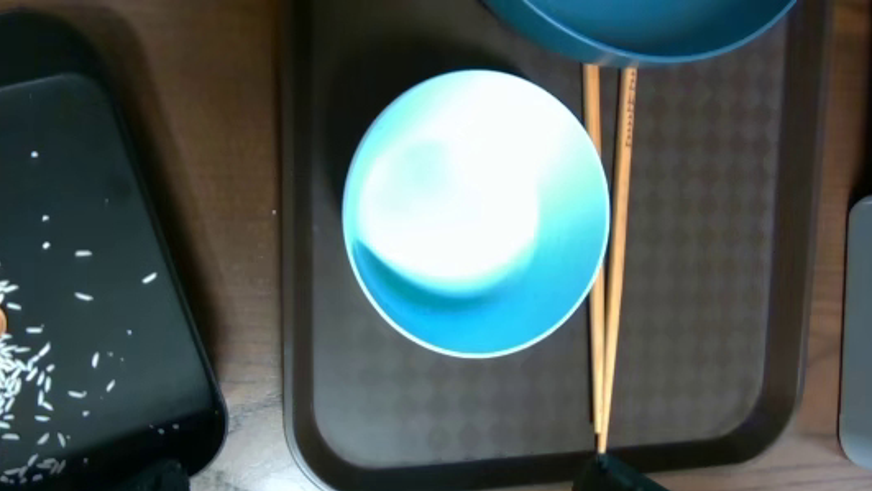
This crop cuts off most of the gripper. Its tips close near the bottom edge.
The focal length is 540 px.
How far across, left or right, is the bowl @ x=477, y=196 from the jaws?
Seen from the wrist camera, the bowl @ x=477, y=196 is offset from the fingertips by 1.9 in right.
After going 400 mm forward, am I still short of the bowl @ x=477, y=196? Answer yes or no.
no
